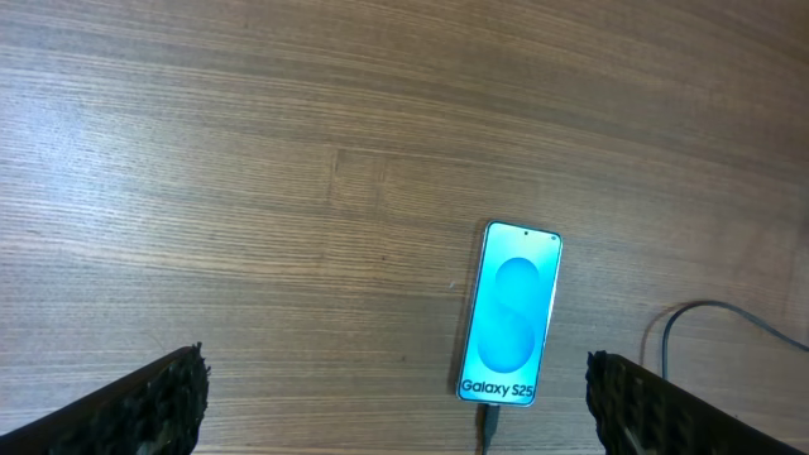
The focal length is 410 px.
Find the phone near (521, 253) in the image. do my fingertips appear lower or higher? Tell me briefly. In the image, the fingertips appear lower than the phone near (521, 253).
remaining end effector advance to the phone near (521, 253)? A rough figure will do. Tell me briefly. Around 0.22 metres forward.
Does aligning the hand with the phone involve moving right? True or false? true
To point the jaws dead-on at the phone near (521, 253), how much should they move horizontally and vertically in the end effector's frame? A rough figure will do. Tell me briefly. Shift 0.09 metres right and 0.09 metres down.
